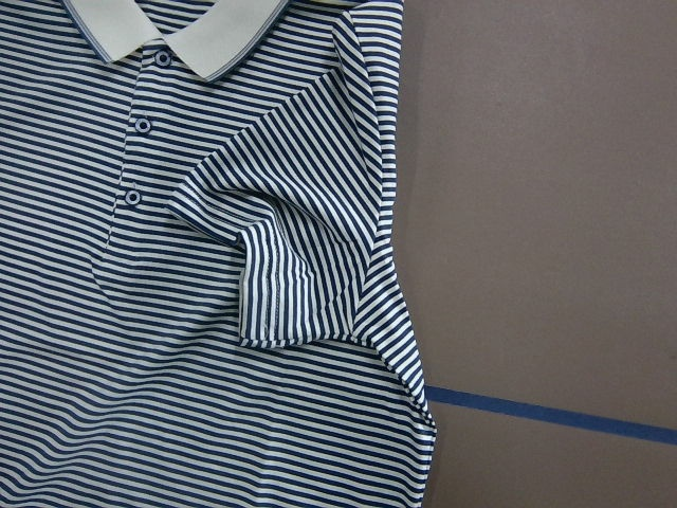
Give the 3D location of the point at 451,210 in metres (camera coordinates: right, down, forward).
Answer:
(0.076, -0.029, 0.334)

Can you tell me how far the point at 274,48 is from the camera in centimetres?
34.2

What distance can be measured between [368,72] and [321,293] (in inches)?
5.80

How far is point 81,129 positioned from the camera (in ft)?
1.123

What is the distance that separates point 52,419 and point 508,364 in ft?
1.020

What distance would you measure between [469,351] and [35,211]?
0.313 meters

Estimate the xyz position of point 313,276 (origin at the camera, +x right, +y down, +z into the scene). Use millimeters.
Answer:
(-18, 16, 328)

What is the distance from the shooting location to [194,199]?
326 millimetres

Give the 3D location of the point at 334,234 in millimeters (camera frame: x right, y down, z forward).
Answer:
(-3, -12, 324)

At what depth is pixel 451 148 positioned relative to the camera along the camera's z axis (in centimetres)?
33.5

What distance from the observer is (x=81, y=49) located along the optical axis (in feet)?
1.124

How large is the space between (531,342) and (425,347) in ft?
0.231

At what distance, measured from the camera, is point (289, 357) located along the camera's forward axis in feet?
1.076

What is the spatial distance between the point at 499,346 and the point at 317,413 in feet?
0.425

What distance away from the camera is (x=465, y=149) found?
1.098 ft

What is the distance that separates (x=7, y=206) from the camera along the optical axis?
0.339 meters

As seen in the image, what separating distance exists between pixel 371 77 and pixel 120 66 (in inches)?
6.99

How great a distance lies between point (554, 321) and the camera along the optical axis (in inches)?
12.87
